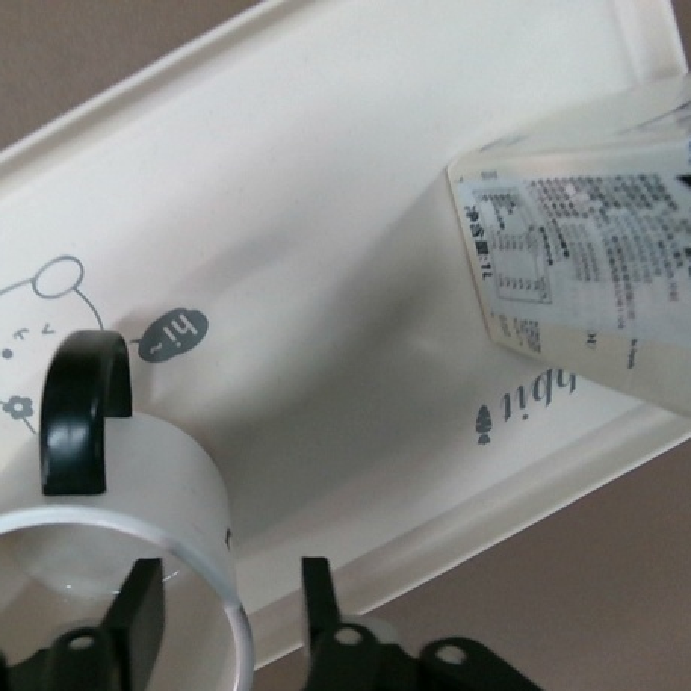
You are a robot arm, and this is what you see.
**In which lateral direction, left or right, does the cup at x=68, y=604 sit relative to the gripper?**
left

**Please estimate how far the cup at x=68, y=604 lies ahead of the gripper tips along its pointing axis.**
approx. 5.0 cm

